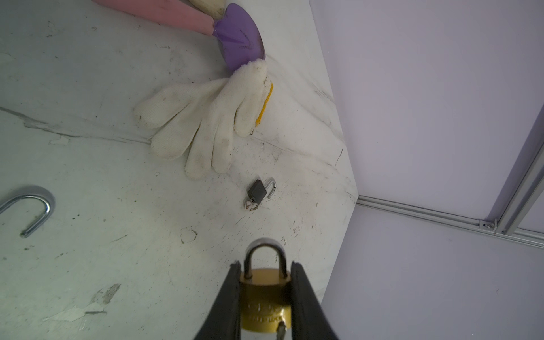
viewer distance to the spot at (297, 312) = 6.3 cm
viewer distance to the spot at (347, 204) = 68.4 cm
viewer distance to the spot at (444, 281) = 55.2 cm
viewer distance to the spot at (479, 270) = 53.5 cm
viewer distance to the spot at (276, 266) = 39.5 cm
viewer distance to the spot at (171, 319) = 23.8 cm
